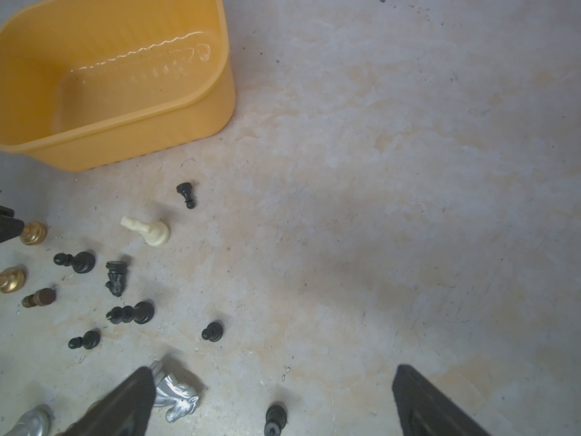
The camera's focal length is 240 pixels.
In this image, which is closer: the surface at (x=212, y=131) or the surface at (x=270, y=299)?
The surface at (x=270, y=299).
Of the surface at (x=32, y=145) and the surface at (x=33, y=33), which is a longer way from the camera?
The surface at (x=33, y=33).
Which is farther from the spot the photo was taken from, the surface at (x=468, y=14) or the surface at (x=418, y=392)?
The surface at (x=468, y=14).
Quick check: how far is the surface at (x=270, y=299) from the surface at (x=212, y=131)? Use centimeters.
Approximately 17.0 cm.
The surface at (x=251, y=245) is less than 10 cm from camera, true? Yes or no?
No.
